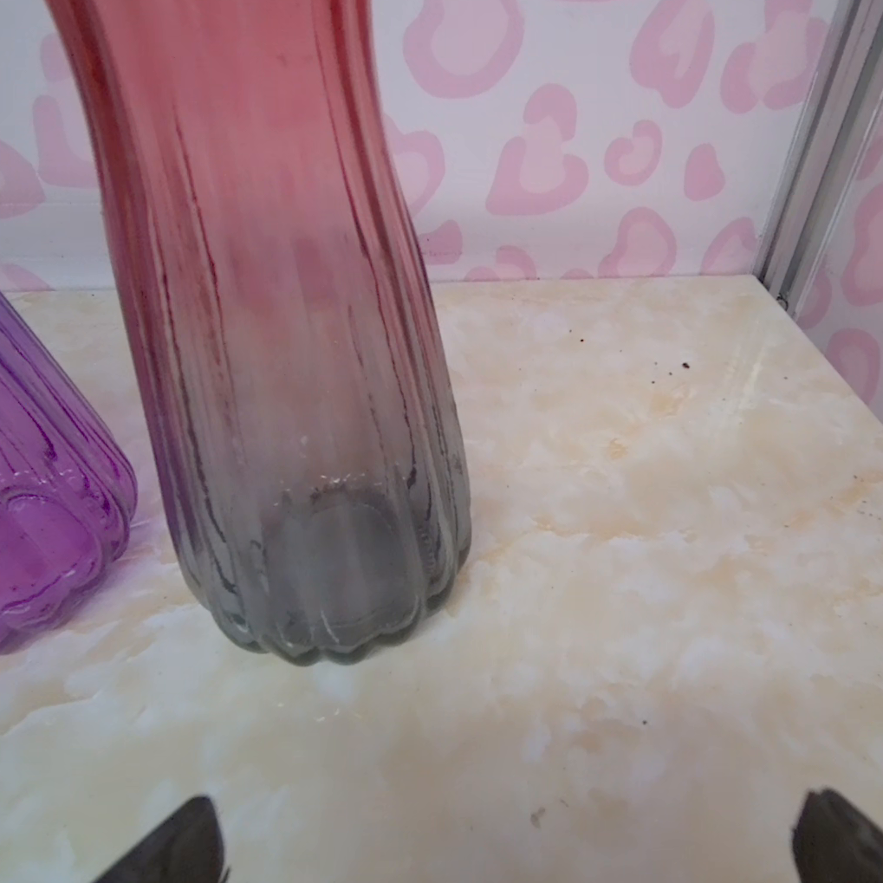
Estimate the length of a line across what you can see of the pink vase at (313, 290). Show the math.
True span ≈ 7.0 cm
Opposite edges: (128, 328), (422, 268)
Span in the image = √((422 − 128)² + (328 − 268)²) = 300 px
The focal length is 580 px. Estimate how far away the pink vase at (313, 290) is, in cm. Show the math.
Distance = focal length × true span ÷ span in the image = 580 × 7.0 ÷ 300 = 13.5 cm
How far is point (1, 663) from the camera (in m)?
0.200
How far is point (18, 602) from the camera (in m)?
0.193
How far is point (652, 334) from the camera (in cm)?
36.7
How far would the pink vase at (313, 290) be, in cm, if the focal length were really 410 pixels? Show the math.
Distance = focal length × true span ÷ span in the image = 410 × 7.0 ÷ 300 = 9.6 cm
